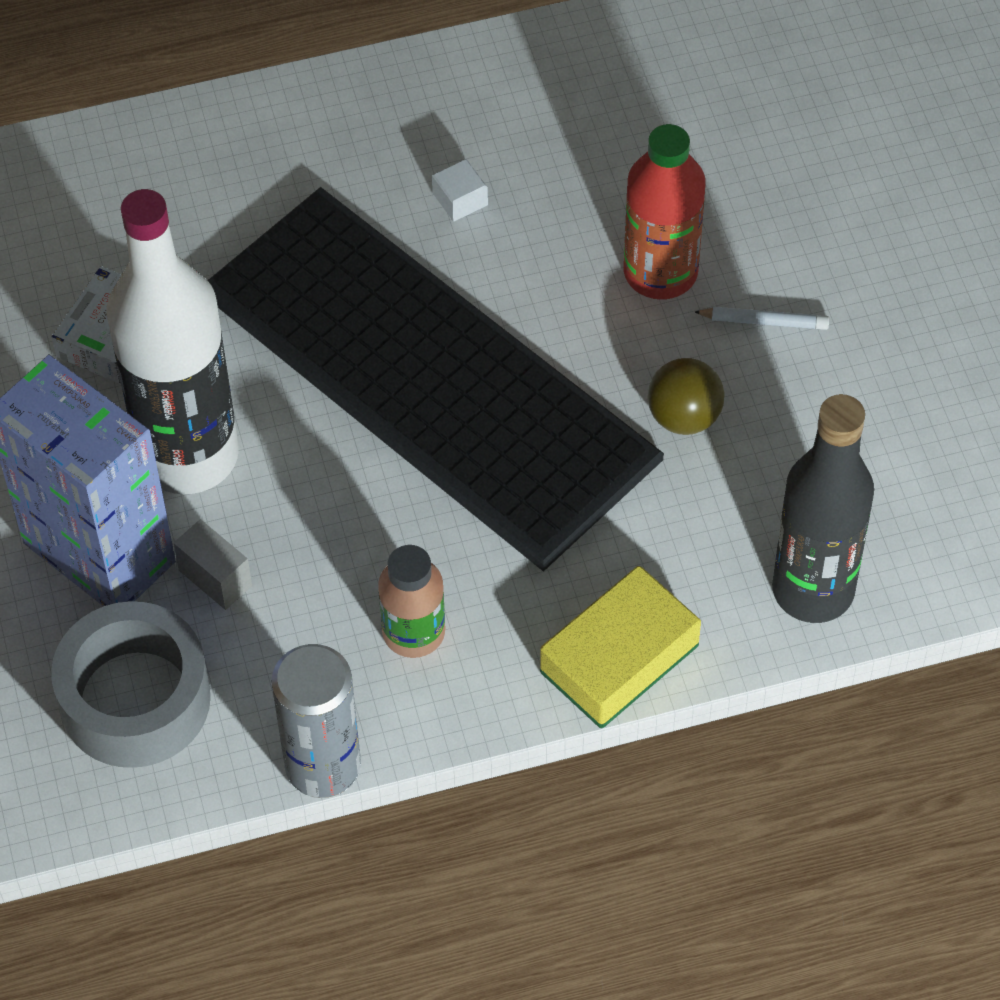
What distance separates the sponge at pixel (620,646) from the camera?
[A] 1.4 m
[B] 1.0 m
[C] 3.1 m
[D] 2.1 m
D
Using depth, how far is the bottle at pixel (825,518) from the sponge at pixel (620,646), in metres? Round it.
0.2 m
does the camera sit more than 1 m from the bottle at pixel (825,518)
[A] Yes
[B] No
A
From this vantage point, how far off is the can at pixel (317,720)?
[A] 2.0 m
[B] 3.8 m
A
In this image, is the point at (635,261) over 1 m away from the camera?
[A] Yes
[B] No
A
